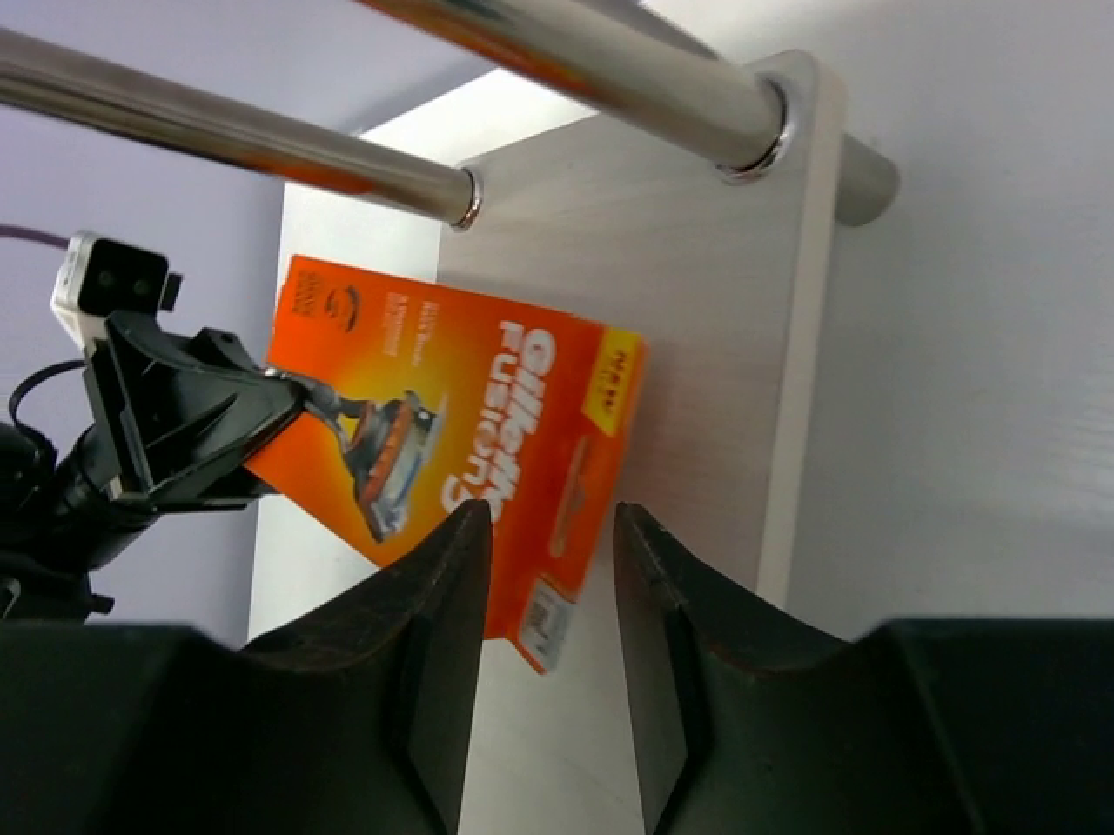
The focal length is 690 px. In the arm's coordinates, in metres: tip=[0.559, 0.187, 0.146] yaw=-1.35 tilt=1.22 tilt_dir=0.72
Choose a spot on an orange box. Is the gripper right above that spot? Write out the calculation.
Orange box: pixel (455, 395)
Going straight down, the gripper lands at: (739, 498)
Gap right in the image: about -0.083 m
Gap up in the image: about 0.034 m
Image right, in the arm's axes = (cos(yaw), sin(yaw)) = (cos(-1.35), sin(-1.35)) = (0.219, -0.976)
Image up, in the arm's axes = (-sin(yaw), cos(yaw)) = (0.976, 0.219)
Move = gap right * image right + gap up * image up = -0.083 * (0.219, -0.976) + 0.034 * (0.976, 0.219) = (0.015, 0.088) m
Goal = tip + move = (0.559, 0.187) + (0.015, 0.088) = (0.574, 0.275) m
Length of the move = sqrt(0.015^2 + 0.088^2) = 0.089 m
Lined up (within 0.02 m)? 0.089 >= 0.02, so no
